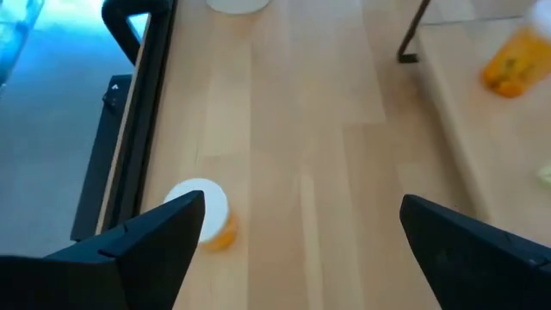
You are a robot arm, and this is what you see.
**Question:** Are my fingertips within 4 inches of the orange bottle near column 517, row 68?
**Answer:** no

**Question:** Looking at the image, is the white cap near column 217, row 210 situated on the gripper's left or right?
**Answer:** left

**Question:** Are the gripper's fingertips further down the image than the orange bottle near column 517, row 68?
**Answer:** yes

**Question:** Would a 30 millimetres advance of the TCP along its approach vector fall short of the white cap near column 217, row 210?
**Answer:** yes

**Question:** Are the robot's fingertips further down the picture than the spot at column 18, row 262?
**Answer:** no

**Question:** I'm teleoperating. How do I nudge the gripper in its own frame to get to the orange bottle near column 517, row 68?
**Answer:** right 7.1 inches, up 1.9 inches and forward 5.3 inches

